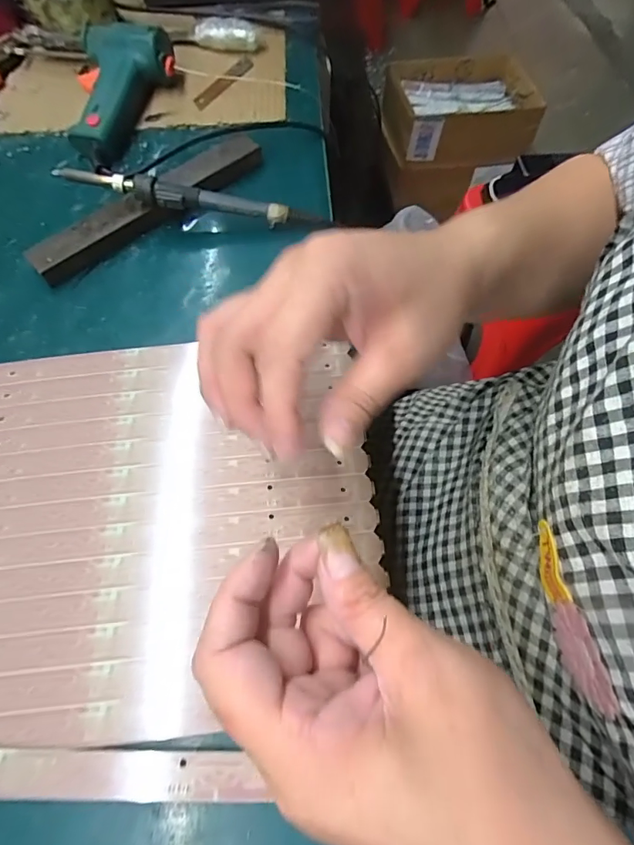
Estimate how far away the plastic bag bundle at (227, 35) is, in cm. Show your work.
Edge pixels: (191, 36), (263, 41)
True size ≈ 7.5 cm
Size in the image = √((263 − 191)² + (41 − 36)²) = 72 px
Focal length ≈ 450 px
Distance = focal length × true size ÷ size in the image = 450 × 7.5 ÷ 72 = 46.9 cm
